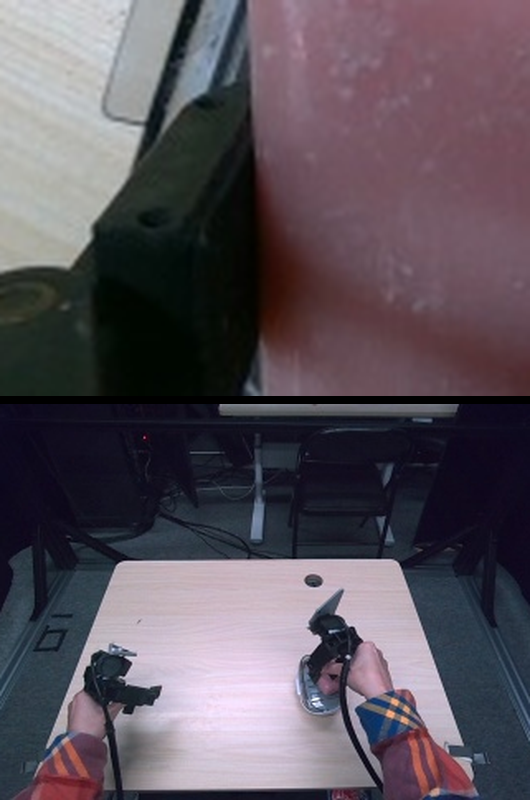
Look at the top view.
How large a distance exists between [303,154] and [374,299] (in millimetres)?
15

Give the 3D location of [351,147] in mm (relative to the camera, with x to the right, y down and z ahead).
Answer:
(8, -5, 76)

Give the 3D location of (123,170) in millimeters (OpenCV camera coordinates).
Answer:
(-30, -7, 199)

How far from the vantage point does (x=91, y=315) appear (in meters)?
0.071

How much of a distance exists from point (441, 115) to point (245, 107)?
0.025m

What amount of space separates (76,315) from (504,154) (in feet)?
0.121

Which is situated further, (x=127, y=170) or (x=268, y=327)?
(x=127, y=170)

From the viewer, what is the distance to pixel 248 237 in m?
0.084

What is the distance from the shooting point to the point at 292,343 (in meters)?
0.085

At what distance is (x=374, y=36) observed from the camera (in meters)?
0.072

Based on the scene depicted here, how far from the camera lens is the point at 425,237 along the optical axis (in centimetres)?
7.7

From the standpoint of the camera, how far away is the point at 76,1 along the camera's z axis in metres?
0.188

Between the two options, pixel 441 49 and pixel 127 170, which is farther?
pixel 127 170

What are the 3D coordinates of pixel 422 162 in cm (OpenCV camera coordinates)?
(1.4, -0.3, 7.5)

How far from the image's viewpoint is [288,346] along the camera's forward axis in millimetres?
85

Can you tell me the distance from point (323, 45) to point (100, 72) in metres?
0.126

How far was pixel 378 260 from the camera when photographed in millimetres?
79

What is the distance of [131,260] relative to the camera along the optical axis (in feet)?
0.237
